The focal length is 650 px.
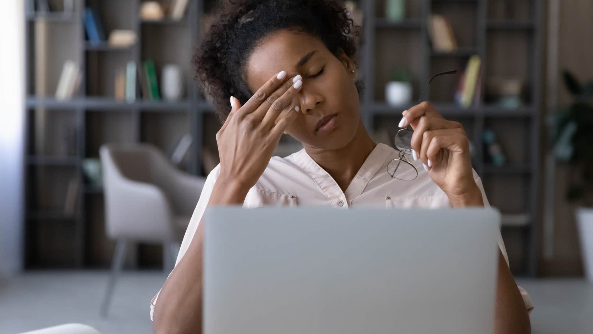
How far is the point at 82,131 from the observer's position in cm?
439

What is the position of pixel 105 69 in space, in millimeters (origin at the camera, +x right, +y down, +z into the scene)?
(-1354, -692, 4580)

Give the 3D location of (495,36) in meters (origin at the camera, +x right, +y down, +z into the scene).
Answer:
(1.38, -0.90, 4.46)

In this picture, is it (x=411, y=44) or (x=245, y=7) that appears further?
(x=411, y=44)

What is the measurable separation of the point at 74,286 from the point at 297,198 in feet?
10.0

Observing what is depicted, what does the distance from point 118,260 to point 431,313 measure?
9.96 ft

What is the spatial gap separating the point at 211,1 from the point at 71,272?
6.80ft

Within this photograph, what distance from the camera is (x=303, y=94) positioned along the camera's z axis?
4.05ft

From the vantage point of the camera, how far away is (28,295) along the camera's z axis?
3.71m

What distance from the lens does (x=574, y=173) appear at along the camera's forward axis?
4504mm

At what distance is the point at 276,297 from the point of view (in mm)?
614

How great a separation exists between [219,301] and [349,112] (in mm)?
735

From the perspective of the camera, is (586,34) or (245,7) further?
(586,34)

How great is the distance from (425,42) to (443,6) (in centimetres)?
37

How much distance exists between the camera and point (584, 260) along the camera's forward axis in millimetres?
4401

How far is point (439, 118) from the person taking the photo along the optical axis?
1118mm

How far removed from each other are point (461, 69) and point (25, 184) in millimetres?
3092

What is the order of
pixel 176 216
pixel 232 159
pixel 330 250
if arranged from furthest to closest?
pixel 176 216, pixel 232 159, pixel 330 250

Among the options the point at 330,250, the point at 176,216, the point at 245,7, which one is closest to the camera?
the point at 330,250

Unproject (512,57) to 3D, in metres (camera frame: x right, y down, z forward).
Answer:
(1.51, -0.76, 4.48)

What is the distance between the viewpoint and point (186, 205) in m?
3.94

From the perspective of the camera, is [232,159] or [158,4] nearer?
[232,159]

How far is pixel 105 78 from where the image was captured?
459 centimetres
